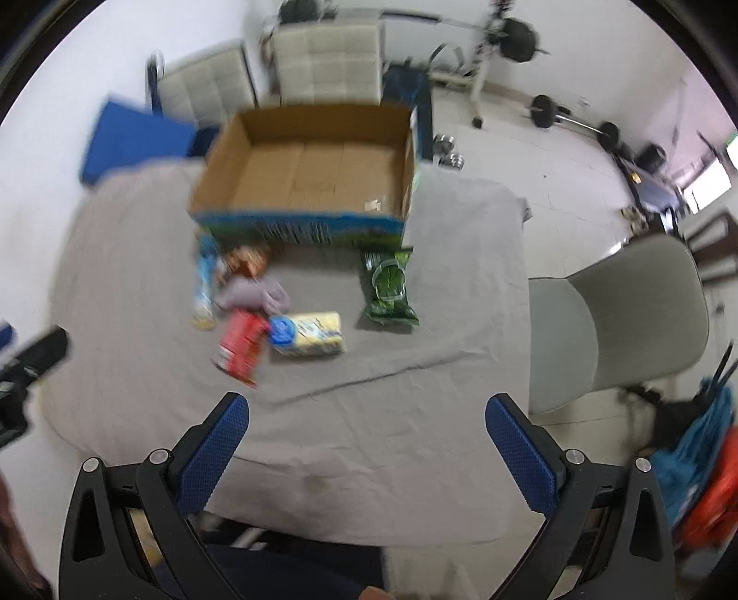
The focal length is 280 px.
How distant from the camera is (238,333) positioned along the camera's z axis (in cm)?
42.3

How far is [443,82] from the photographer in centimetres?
150.2

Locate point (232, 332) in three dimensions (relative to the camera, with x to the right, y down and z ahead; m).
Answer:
(-0.213, 0.031, 0.425)

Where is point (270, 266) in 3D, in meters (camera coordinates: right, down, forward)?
(-0.165, -0.083, 0.478)

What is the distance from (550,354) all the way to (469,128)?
154.7cm

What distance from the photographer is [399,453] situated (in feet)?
1.308

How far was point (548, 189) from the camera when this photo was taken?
1372 mm

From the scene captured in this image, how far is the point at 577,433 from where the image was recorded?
1022 millimetres

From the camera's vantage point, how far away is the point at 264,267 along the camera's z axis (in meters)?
0.464

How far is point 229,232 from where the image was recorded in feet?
1.427

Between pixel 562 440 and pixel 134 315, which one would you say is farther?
pixel 562 440

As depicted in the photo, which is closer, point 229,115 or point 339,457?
point 339,457

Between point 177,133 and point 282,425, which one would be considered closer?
point 282,425

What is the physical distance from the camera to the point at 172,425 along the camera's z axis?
15.79 inches

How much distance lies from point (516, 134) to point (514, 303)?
5.906 feet

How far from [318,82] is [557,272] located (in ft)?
4.613

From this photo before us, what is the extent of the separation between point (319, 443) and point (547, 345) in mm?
680
